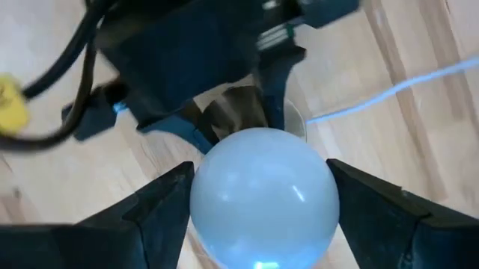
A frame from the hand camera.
Q: Tell me the distance from the camera to the bulb near (262, 195). Measure in inches. Reply in plain English.
A: The bulb near (262, 195) lies at roughly 3.3 inches from the camera.
